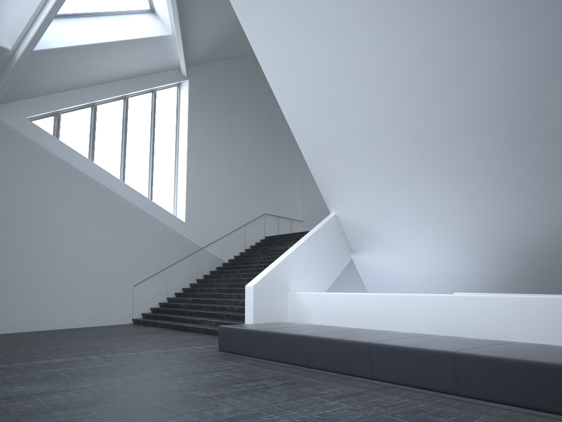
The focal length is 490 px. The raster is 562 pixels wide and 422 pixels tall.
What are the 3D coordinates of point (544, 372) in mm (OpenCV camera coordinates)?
(2383, 1461, 4398)

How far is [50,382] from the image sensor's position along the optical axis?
21.2ft

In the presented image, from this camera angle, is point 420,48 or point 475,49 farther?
point 420,48

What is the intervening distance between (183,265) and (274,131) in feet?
30.0

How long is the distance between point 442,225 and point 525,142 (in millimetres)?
4260

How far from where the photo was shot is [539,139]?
29.9 ft

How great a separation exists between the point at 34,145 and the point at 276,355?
425 inches

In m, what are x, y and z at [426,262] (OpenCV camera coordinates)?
(4.58, 1.61, 15.30)

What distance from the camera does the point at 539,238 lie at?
36.5 feet

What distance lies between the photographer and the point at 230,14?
60.5 ft

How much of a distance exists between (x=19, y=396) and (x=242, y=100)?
18538mm

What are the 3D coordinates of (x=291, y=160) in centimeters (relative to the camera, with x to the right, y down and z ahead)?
(57, -268, 2570)

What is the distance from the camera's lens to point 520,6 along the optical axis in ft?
24.6

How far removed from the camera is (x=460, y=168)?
11073 millimetres

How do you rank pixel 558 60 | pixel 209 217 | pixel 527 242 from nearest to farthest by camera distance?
pixel 558 60 < pixel 527 242 < pixel 209 217

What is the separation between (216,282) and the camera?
18.1 metres

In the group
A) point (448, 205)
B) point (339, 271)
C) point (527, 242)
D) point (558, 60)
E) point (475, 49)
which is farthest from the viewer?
point (339, 271)

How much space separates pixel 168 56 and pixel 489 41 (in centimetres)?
1266

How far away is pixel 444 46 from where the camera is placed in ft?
29.3

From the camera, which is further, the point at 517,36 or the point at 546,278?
the point at 546,278

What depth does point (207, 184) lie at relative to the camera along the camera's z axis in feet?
66.2

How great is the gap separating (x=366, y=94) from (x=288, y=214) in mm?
14126

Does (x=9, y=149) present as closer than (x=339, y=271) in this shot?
Yes
